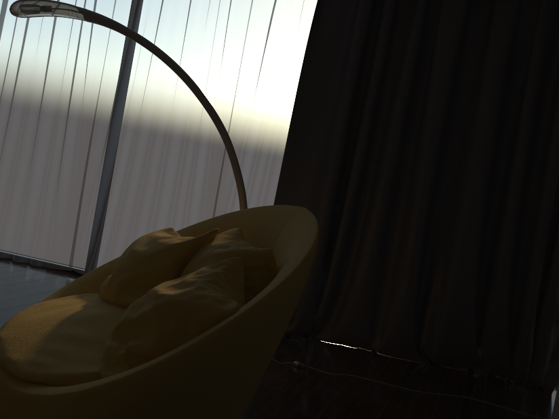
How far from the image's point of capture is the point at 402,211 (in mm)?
3992

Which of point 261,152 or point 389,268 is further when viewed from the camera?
point 261,152

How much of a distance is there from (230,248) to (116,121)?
2.68 metres

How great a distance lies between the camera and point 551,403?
363 cm

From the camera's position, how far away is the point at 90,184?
491cm

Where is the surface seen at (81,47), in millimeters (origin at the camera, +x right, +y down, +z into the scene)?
(-1529, -1267, 4838)

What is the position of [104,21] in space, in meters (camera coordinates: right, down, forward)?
(-0.90, -0.97, 3.20)

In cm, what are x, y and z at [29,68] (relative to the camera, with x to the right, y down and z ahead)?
(-198, -113, 502)

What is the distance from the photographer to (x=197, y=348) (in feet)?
6.06

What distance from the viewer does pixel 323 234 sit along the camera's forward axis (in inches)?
157

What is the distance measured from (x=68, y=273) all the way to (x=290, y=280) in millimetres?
3424

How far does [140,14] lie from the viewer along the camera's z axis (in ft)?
15.5

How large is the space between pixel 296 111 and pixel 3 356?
7.97ft

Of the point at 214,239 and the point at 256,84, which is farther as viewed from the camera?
the point at 256,84

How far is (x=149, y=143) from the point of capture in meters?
4.78

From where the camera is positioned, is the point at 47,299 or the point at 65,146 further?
the point at 65,146

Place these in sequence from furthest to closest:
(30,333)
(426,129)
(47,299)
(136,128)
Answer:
(136,128) > (426,129) > (47,299) > (30,333)

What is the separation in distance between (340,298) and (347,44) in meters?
1.75

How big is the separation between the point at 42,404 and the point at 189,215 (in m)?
2.80

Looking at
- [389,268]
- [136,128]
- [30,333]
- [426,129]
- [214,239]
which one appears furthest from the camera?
[136,128]

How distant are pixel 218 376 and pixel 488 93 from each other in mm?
2634

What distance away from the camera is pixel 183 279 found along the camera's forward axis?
7.32ft

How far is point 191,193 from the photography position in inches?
182
